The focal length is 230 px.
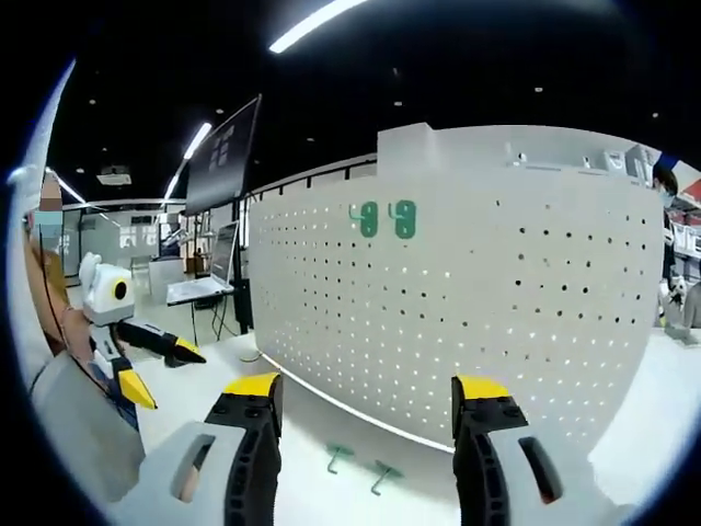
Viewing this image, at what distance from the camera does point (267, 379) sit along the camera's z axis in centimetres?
9.3

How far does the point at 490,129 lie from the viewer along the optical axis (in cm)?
209.3

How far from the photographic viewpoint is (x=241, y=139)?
22.85 inches

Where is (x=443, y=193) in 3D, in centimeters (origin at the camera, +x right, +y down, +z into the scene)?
(8.6, -8.2, 23.1)

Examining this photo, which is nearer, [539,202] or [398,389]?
[539,202]

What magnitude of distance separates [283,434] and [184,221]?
5627 mm

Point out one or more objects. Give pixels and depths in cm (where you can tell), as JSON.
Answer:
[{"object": "loose hooks", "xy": [383, 470]}, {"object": "pegboard", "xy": [493, 296], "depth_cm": 21.0}, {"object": "laptop", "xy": [204, 287], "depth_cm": 74.6}, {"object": "stand", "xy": [194, 250], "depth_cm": 339.3}]

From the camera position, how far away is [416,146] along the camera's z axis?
2.530 meters

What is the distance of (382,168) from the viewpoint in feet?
9.225

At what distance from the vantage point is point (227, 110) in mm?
2012

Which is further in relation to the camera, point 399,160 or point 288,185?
point 288,185

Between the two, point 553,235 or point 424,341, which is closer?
point 553,235

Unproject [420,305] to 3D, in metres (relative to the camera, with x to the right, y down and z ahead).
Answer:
(0.065, 0.041, 0.260)

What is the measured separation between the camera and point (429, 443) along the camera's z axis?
0.262 meters

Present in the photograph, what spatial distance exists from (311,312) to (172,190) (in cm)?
587.7

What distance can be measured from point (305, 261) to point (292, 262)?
3.4 centimetres

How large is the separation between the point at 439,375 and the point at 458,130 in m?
2.995

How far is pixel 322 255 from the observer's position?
0.347 meters
